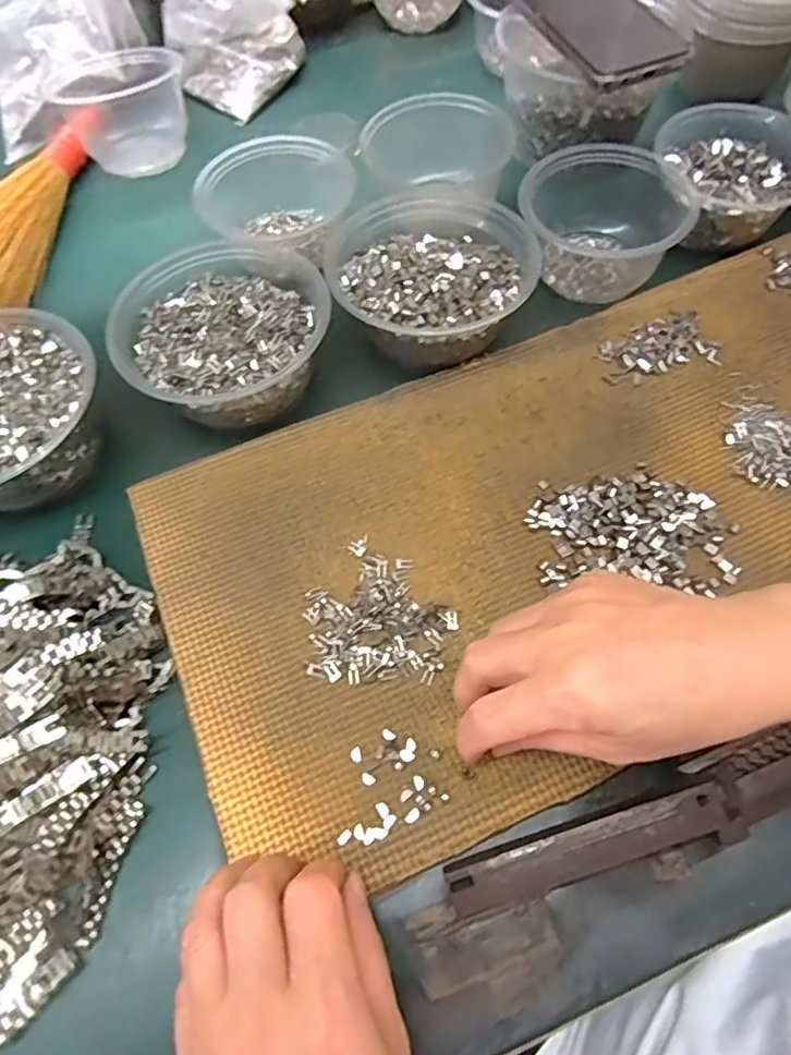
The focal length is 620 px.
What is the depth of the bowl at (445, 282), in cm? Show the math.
Endpoints: (323, 270), (542, 270)
Physical size ~ 15.2 cm
Size in the image = 542 - 323 = 219 px
Depth = focal length * physical size / size in the image = 620 * 15.2 / 219 = 43.0 cm
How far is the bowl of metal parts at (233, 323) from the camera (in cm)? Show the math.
Endpoints: (105, 329), (328, 329)
Physical size ~ 14.8 cm
Size in the image = 328 - 105 = 223 px
Depth = focal length * physical size / size in the image = 620 * 14.8 / 223 = 41.1 cm
